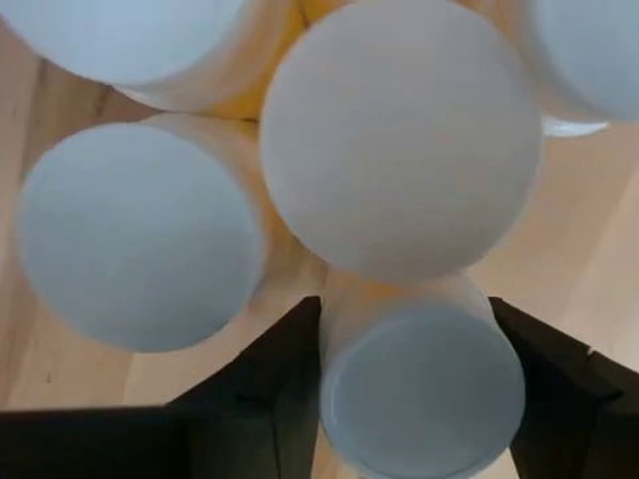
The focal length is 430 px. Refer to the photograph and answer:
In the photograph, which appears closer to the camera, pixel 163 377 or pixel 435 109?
pixel 435 109

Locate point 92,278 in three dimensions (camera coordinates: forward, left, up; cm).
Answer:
(6.7, 3.3, -0.6)

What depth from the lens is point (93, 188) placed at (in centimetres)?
6.4

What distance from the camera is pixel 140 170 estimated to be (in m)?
0.063

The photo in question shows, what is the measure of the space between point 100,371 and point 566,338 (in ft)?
0.467

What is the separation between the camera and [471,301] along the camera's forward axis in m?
0.075

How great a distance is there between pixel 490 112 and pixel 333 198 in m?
0.027

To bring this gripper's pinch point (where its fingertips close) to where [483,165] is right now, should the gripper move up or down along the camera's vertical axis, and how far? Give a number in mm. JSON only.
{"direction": "up", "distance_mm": 30}

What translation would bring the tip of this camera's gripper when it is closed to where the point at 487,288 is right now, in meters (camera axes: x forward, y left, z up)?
(0.031, -0.033, 0.002)

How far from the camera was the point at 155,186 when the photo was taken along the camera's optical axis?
6.4cm

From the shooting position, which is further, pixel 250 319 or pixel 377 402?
pixel 250 319

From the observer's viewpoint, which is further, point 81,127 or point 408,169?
point 81,127

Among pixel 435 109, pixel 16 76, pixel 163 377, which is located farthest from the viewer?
pixel 163 377

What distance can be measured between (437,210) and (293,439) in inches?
1.78

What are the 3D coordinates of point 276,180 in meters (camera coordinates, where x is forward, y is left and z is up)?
(0.066, 0.006, 0.009)

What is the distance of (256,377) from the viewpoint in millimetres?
67

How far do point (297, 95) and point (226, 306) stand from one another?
0.110 feet

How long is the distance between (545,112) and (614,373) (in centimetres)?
4.3

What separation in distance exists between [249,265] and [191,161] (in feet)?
0.056

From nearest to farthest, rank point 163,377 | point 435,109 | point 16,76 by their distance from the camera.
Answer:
point 435,109, point 16,76, point 163,377

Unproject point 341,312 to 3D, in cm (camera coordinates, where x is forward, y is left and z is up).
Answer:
(8.1, -0.4, -1.4)

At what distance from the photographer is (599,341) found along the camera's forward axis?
0.141 meters

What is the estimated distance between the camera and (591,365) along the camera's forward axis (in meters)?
0.064

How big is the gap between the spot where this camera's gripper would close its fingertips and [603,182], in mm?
80

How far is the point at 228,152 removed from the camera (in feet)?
0.216

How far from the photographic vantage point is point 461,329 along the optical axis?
0.221 ft

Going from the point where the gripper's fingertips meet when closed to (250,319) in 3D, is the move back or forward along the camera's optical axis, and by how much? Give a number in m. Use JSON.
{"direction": "forward", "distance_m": 0.037}
